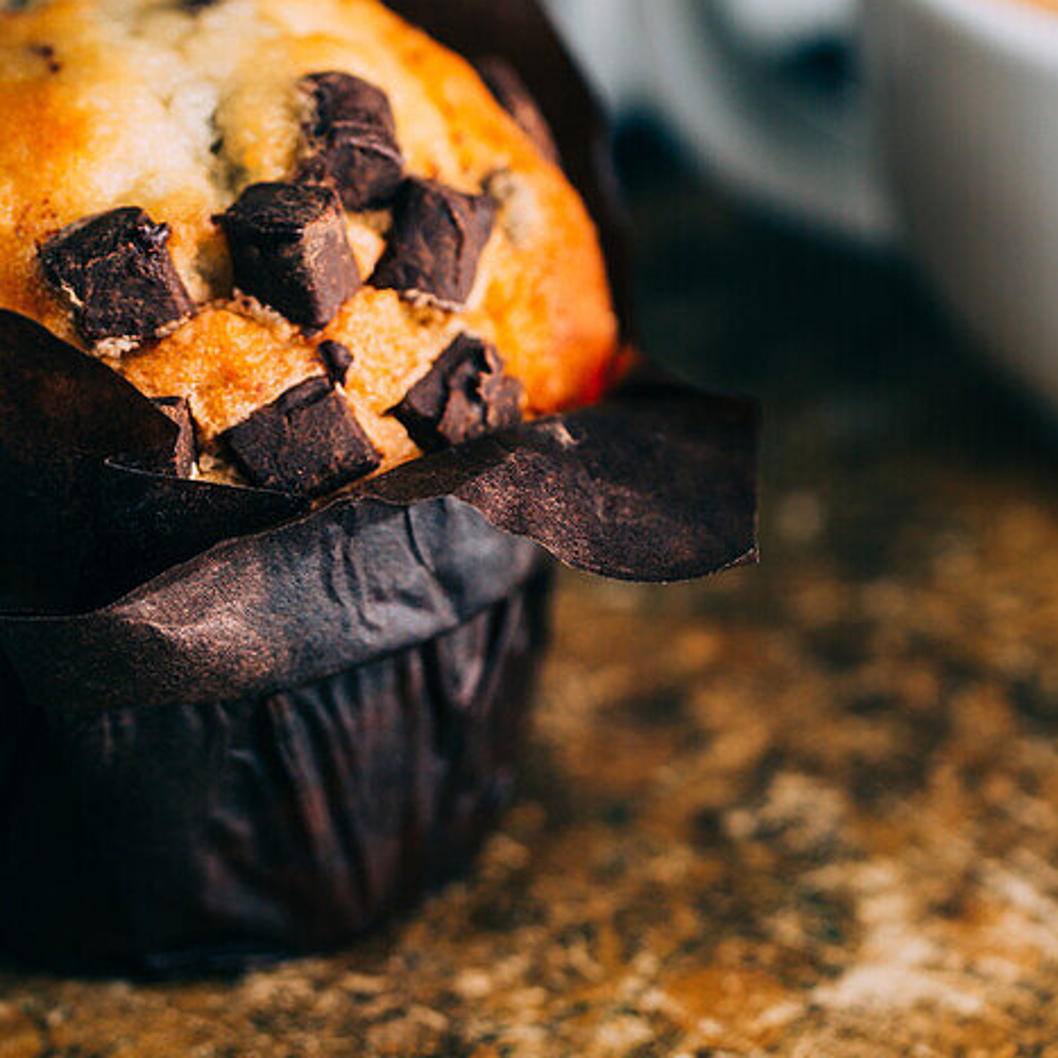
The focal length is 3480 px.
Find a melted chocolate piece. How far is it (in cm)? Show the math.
Location: (116, 277)
Endpoints: (66, 225), (166, 329)
Size in the image = √((166 - 66)² + (329 - 225)²) = 144 px
True size ≈ 1.3 cm
Distance = focal length · true size / size in the image = 3480 · 1.3 / 144 = 31.4 cm
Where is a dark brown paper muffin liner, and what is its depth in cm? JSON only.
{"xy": [184, 610], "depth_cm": 29.8}
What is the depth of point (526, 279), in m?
0.33
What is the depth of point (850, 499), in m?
0.41
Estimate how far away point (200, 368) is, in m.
0.31
